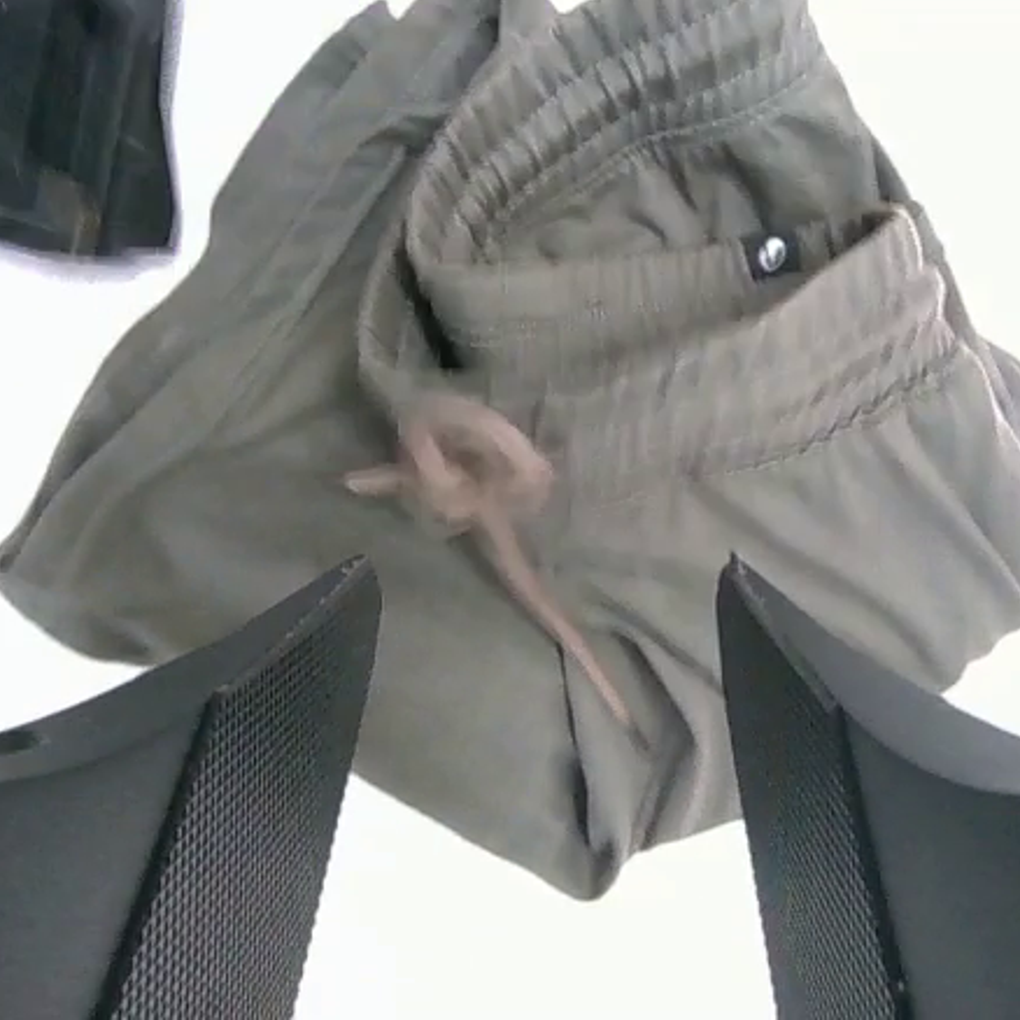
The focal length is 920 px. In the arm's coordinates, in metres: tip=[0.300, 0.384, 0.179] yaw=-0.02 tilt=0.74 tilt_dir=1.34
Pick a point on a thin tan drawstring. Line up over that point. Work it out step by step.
Thin tan drawstring: pixel (471, 466)
Spot straight below the gripper: (486, 464)
Offset right in the image ≈ -0.003 m
Offset up in the image ≈ -0.001 m
Image right, in the arm's axes = (cos(yaw), sin(yaw)) = (cos(-0.02), sin(-0.02)) = (1.000, -0.020)
Image up, in the arm's axes = (-sin(yaw), cos(yaw)) = (0.020, 1.000)
Move = offset right · image right + offset up · image up = -0.003 · (1.000, -0.020) + (-0.001) · (0.020, 1.000) = (-0.003, -0.001) m
New position = tip + move = (0.300, 0.384) + (-0.003, -0.001) = (0.297, 0.383) m
Distance to move = √((-0.003)² + (-0.001)²) = 0.003 m
Lined up to begin with (within 0.02 m)? 0.003 < 0.02, so yes
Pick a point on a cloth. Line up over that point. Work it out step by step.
Cloth: pixel (615, 227)
Spot straight below the gripper: (486, 464)
Offset right in the image ≈ 0.046 m
Offset up in the image ≈ 0.071 m
Image right, in the arm's axes = (cos(yaw), sin(yaw)) = (cos(-0.02), sin(-0.02)) = (1.000, -0.020)
Image up, in the arm's axes = (-sin(yaw), cos(yaw)) = (0.020, 1.000)
Move = offset right · image right + offset up · image up = 0.046 · (1.000, -0.020) + 0.071 · (0.020, 1.000) = (0.047, 0.070) m
New position = tip + move = (0.300, 0.384) + (0.047, 0.070) = (0.347, 0.454) m
Distance to move = √(0.047² + 0.070²) = 0.084 m
Lined up to begin with (within 0.02 m)? 0.084 ≥ 0.02, so no
